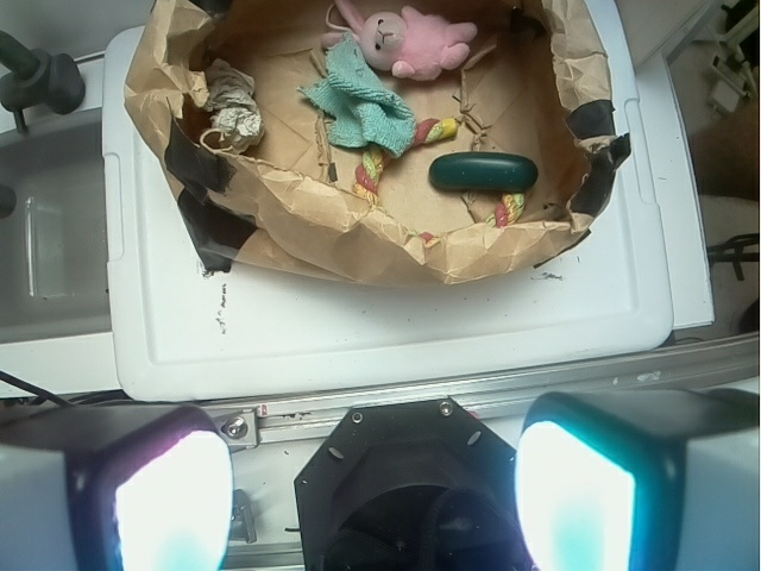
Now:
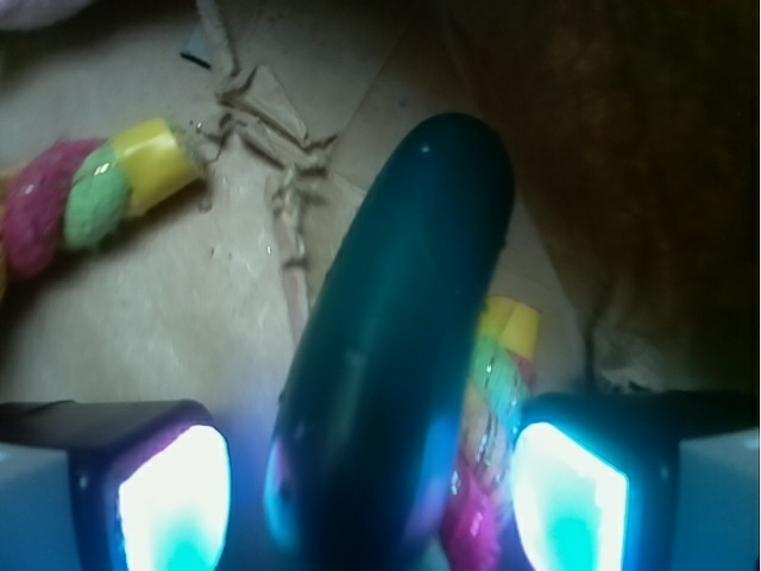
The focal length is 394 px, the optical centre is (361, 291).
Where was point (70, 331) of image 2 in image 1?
[422, 166]
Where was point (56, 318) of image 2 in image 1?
[419, 161]
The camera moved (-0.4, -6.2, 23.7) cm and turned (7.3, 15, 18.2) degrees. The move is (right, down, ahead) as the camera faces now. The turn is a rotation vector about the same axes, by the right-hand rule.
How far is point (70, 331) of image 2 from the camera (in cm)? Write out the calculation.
Match in image 1: (422, 166)
Lens distortion: too large to triangulate
Depth ~ 7.0 cm
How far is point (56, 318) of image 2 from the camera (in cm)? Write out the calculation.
Match in image 1: (419, 161)
Lens distortion: too large to triangulate
Depth ~ 7.0 cm
